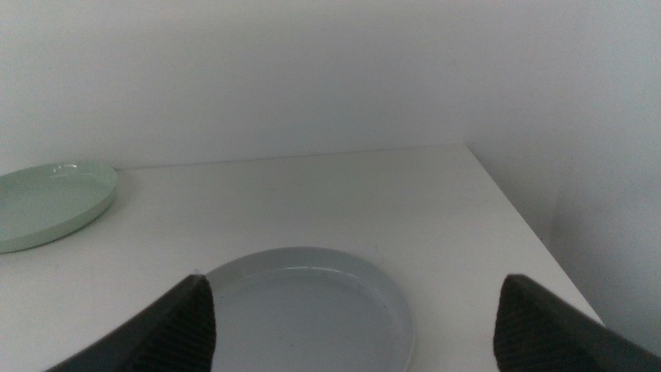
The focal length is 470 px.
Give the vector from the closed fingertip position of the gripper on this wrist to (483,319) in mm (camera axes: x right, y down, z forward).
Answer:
(109, 70, 236)

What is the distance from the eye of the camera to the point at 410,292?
0.39 metres

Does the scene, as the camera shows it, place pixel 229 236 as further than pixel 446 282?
Yes

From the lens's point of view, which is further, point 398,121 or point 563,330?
point 398,121

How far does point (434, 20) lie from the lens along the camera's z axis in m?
0.58

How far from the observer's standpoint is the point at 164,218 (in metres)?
0.51

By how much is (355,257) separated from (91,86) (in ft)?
1.40

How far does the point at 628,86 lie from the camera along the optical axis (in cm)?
52.7

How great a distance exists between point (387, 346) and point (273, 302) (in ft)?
0.33

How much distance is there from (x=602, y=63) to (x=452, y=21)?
0.621 ft

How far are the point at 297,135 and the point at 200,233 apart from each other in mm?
221

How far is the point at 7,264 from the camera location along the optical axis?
44.7 cm

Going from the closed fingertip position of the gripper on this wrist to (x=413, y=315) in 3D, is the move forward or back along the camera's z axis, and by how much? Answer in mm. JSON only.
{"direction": "forward", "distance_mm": 218}

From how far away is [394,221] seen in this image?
1.598 feet

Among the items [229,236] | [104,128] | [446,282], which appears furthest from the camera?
[104,128]

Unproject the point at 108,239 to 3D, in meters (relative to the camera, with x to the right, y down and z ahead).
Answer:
(-0.229, 0.056, 0.484)

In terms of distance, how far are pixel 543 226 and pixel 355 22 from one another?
436mm

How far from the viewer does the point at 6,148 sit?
2.086ft

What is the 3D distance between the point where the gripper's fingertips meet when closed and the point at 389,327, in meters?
0.24

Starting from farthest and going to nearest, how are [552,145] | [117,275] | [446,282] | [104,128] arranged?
[552,145]
[104,128]
[117,275]
[446,282]

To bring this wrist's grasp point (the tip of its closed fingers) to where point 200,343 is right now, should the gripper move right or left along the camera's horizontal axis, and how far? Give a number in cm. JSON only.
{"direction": "left", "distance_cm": 3.6}

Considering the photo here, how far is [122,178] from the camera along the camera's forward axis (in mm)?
603

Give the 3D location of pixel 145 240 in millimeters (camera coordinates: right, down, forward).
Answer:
(-189, 56, 477)

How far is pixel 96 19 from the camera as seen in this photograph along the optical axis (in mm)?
562

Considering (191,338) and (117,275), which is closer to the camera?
(191,338)

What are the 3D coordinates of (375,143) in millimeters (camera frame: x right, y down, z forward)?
(63, -59, 659)

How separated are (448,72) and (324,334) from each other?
0.41 meters
